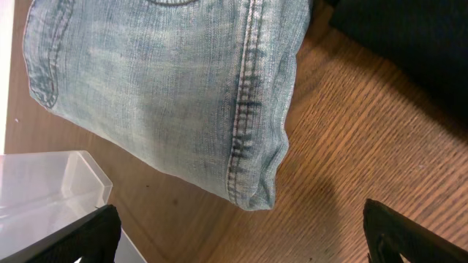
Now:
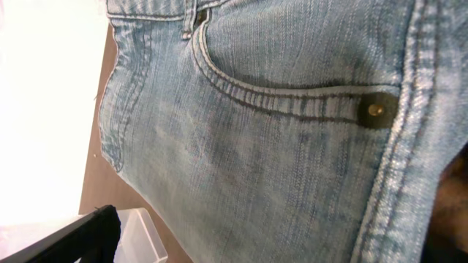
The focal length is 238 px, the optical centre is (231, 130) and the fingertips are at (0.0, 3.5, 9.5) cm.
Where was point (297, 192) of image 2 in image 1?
[209, 50]
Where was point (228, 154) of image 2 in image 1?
[158, 49]
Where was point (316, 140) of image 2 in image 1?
[217, 6]
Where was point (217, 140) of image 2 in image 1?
[148, 40]
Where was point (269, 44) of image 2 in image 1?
out of view
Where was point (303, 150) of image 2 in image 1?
[210, 17]
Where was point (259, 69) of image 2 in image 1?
out of view
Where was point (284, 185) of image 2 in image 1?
[200, 51]
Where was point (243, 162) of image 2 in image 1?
[170, 50]
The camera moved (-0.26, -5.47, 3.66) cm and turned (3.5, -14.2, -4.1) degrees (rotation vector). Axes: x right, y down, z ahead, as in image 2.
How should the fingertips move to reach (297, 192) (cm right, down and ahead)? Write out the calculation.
Match in image 1: (209, 50)
Lens distortion: small
Without the rotation = (209, 50) rotated by (-3.5, 14.2, 4.1) degrees = (273, 66)
Disparity in y = 66 - 192 = -126 px
Pixels from centre = 66 - 130 = -64 px
Depth = (focal length * move down - pixels from centre * move ahead) / disparity = (238 * (-5.47) - (-64) * 3.66) / (-126) = (-1301.86 - (-234.24)) / (-126) = -1067.62 / (-126) = 8.5 cm
Right of the camera = (x - centre x) * depth / focal length = (297 - 231) * 8.5 / 238 = 2.4 cm
Down from the camera = (y - centre y) * depth / focal length = (192 - 130) * 8.5 / 238 = 2.2 cm
From the fingertips = (right, down, depth) - fingertips = (2.4, 2.2, 8.5) - (0.0, 3.5, 9.5) = (2.4, -1.3, -1.0) cm
Would closing now pinch that exact spot? maybe
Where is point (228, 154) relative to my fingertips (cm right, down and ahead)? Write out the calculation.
Match in image 1: (158, 49)
Lens distortion: small
Without the rotation = (158, 49) rotated by (-3.5, 14.2, 4.1) degrees = (225, 65)
Disparity in y = 65 - 154 = -89 px
Pixels from centre = 65 - 130 = -65 px
Depth = (focal length * move down - pixels from centre * move ahead) / disparity = (238 * (-5.47) - (-65) * 3.66) / (-89) = (-1301.86 - (-237.9)) / (-89) = -1063.96 / (-89) = 12.0 cm
Right of the camera = (x - centre x) * depth / focal length = (228 - 231) * 12.0 / 238 = -0.2 cm
Down from the camera = (y - centre y) * depth / focal length = (154 - 130) * 12.0 / 238 = 1.2 cm
From the fingertips = (right, down, depth) - fingertips = (-0.2, 1.2, 12.0) - (0.0, 3.5, 9.5) = (-0.2, -2.3, 2.5) cm
Would closing now pinch that exact spot? no
